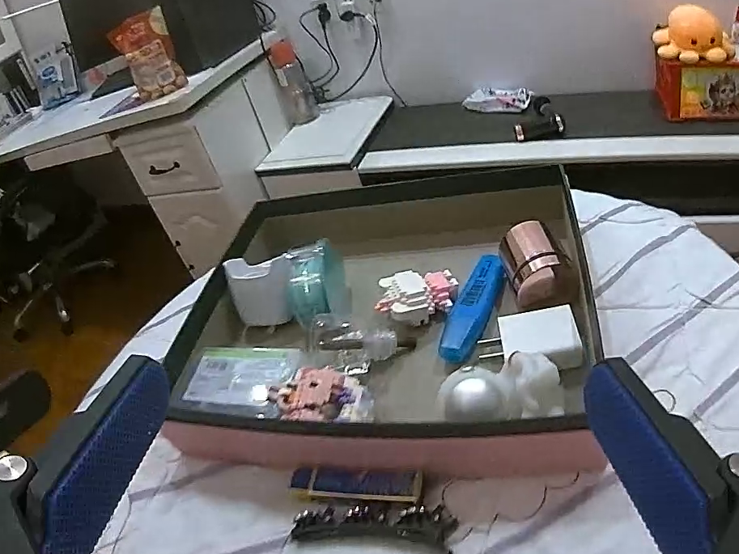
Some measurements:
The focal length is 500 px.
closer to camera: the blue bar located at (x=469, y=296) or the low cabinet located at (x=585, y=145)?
blue bar
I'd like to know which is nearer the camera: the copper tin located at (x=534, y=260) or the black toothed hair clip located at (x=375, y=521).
black toothed hair clip
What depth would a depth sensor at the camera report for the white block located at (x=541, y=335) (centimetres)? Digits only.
28.9
